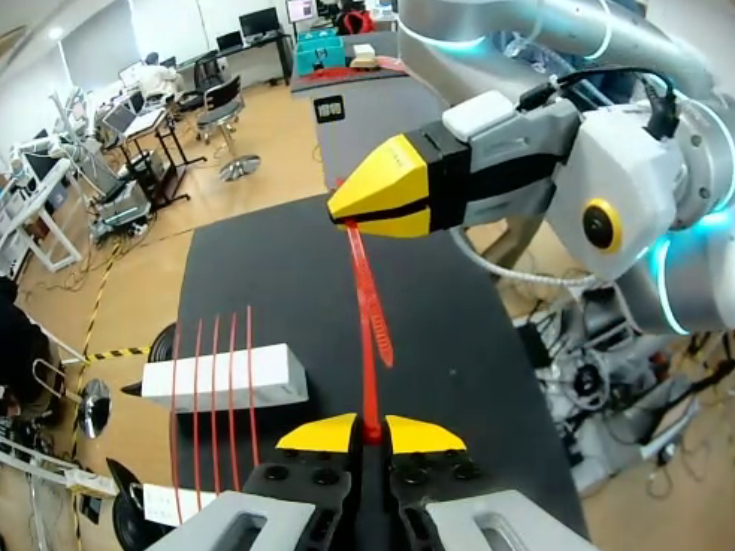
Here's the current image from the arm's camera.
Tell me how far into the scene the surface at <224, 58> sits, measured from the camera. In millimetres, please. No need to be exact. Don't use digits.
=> three thousand four hundred ninety-five millimetres
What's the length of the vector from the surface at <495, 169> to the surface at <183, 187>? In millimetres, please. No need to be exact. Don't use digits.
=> two thousand nine hundred forty millimetres
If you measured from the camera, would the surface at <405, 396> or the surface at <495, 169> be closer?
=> the surface at <495, 169>
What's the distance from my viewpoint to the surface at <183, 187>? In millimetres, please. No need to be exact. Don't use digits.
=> two thousand four hundred eleven millimetres
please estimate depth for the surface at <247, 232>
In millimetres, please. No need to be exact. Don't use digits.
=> seven hundred seventy-four millimetres
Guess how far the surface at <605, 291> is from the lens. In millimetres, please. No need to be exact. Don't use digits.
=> nine hundred fifty-three millimetres
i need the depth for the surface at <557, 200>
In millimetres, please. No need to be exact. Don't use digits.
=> one hundred fifty-five millimetres
